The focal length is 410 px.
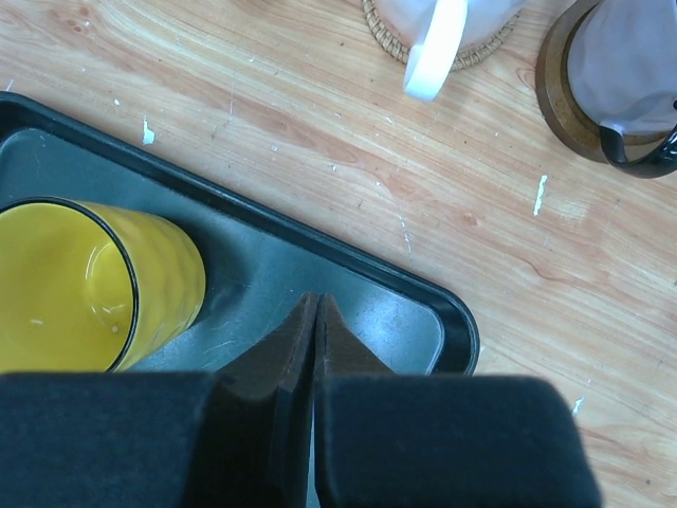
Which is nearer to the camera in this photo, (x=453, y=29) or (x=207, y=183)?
(x=453, y=29)

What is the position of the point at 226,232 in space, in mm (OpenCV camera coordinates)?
(-69, -12, 262)

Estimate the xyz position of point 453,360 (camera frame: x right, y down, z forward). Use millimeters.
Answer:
(74, 68, 256)

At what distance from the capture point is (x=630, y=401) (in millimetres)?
270

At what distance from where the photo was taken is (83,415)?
3.1cm

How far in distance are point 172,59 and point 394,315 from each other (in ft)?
0.702

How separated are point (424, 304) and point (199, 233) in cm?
15.1

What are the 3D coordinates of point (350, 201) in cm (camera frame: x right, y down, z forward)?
(1.0, -3.2, 26.2)

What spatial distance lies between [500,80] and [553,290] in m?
0.138

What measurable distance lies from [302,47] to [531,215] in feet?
0.592

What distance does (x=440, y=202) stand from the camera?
0.262m

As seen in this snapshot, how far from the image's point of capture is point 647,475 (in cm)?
27.3

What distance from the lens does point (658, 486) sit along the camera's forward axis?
0.898 feet

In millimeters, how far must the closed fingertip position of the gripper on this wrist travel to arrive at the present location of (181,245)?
117

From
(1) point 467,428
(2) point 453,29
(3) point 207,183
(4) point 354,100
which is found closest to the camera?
(1) point 467,428

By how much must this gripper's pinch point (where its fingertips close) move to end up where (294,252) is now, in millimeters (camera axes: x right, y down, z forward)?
(-20, -19, 113)

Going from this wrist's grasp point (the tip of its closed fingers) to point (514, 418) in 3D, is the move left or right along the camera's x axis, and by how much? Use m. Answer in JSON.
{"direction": "right", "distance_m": 0.020}

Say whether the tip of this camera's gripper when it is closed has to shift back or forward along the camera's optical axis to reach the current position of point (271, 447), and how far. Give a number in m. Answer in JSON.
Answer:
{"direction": "back", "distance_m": 0.096}

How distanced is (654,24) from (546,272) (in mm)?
143

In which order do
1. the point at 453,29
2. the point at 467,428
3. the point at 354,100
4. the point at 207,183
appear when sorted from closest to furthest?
the point at 467,428
the point at 453,29
the point at 207,183
the point at 354,100

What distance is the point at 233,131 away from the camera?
25.9 cm

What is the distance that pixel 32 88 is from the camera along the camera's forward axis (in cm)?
25.7

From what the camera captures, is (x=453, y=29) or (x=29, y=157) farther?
(x=29, y=157)

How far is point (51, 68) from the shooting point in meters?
0.256

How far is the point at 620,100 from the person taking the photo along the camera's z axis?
0.694ft

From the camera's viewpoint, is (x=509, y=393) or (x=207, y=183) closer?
(x=509, y=393)

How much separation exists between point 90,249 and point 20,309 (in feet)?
0.164
